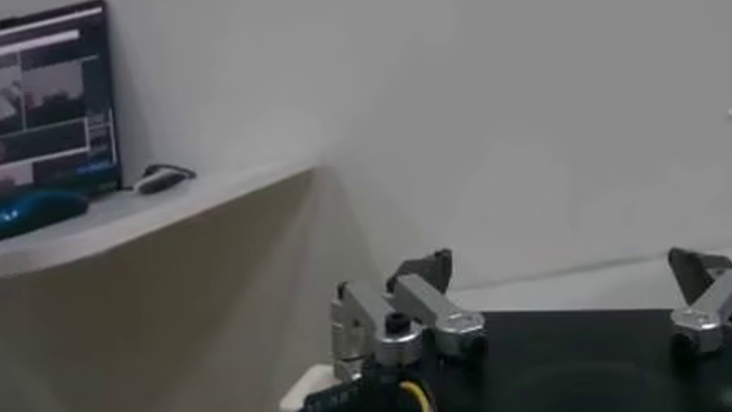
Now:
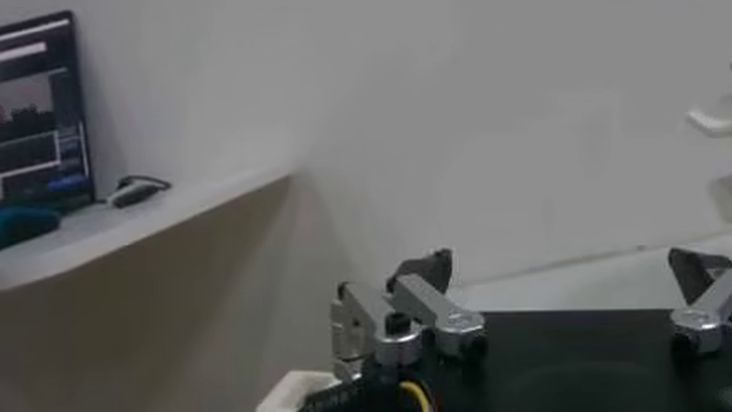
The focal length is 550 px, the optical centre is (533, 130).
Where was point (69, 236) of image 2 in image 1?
[96, 220]
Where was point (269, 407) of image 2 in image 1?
[293, 401]
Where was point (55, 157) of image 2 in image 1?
[85, 144]
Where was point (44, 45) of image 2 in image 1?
[77, 33]
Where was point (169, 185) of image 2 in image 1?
[194, 175]
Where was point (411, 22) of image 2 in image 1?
[438, 16]
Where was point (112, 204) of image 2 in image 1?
[138, 191]
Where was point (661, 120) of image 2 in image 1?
[691, 122]
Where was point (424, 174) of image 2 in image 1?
[447, 171]
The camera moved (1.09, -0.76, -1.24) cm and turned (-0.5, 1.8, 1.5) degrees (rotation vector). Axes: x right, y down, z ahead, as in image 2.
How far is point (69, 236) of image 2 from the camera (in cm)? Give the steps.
In image 1: (96, 220)
Lens distortion: too large to triangulate
Depth ~ 43.8 cm
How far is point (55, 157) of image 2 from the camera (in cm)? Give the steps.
In image 1: (85, 144)
Lens distortion: small
With the camera's turn undone = (85, 144) rotated by (0.5, -1.8, -1.5) degrees = (56, 152)
Disparity in y = 152 - 157 = -5 px, too small to triangulate
Depth ~ 67.7 cm
